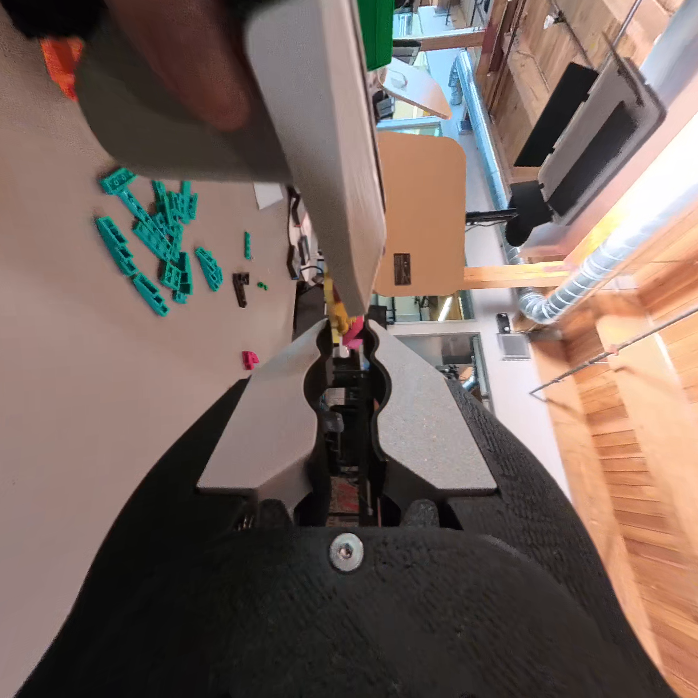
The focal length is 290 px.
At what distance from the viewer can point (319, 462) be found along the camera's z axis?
0.073 meters

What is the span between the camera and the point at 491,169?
165.50 inches

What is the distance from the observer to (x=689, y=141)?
1855 millimetres

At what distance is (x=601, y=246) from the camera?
2.243m

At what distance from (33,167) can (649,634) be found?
4928 mm

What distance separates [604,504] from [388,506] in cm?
311.1

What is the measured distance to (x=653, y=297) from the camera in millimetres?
2700

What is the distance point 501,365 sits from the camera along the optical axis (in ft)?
13.212

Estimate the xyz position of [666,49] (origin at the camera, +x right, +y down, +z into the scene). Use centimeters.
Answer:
(171.2, -161.6, 157.9)

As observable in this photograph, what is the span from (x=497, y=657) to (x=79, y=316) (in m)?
0.205

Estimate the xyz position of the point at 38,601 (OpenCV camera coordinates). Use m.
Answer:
(-0.138, 0.112, 0.130)

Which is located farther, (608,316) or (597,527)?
(597,527)

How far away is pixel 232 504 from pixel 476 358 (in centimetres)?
457.9

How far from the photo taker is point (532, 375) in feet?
12.858

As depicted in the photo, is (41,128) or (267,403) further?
(41,128)

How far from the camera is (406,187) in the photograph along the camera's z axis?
63.6cm

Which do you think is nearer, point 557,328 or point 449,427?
point 449,427
